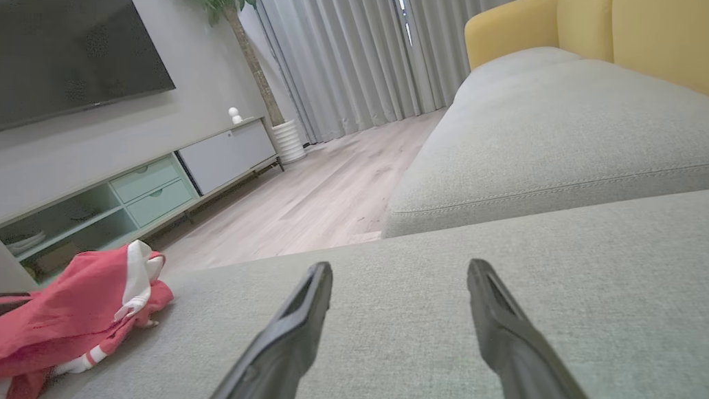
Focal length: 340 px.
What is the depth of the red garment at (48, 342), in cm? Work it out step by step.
True size ≈ 6.9 cm
Edges: (23, 304), (69, 372)
Size in the image = √((69 - 23)² + (372 - 304)²) = 82 px
Depth = focal length · true size / size in the image = 340 · 6.9 / 82 = 28.6 cm
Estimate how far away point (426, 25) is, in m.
3.068
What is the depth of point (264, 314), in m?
0.281
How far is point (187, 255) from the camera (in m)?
1.759
